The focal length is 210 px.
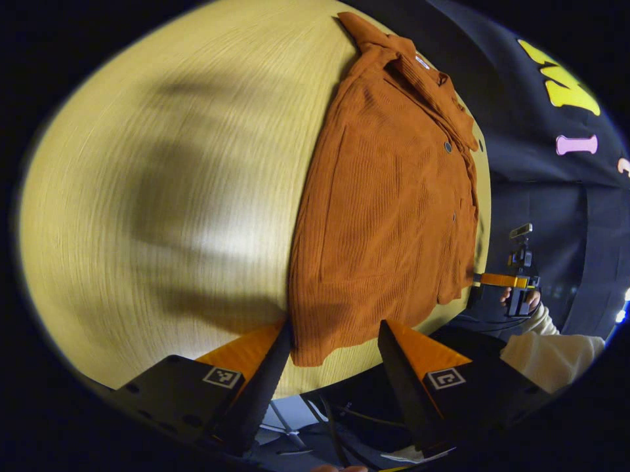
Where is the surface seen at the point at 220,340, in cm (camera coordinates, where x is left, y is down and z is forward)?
(6.0, 7.1, 10.4)

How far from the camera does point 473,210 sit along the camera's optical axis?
0.342 metres

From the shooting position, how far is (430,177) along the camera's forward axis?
20.6 centimetres

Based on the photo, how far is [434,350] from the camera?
0.253ft

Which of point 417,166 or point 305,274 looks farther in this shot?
point 417,166

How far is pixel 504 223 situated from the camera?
0.732m

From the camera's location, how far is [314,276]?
0.428 feet

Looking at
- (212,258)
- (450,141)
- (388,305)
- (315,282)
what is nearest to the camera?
(212,258)

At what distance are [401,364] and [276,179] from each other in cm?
12.8

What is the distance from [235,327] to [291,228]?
0.253ft

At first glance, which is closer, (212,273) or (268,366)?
(268,366)

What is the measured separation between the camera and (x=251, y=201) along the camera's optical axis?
110 millimetres

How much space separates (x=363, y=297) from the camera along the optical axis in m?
0.157

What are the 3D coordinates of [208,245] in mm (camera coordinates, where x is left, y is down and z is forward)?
(56, 5, 100)

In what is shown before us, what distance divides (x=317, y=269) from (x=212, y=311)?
0.071 metres

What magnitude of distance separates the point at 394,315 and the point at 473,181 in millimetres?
356

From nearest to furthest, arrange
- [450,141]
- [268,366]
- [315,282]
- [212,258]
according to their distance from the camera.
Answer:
[268,366] → [212,258] → [315,282] → [450,141]

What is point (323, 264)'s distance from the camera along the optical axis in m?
0.133

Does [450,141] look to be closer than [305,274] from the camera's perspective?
No

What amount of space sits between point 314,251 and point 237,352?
80mm

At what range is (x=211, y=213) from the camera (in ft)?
0.324

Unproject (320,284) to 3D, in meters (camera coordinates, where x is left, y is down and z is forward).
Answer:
(-0.003, 0.036, 0.133)

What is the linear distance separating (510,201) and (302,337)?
1127mm
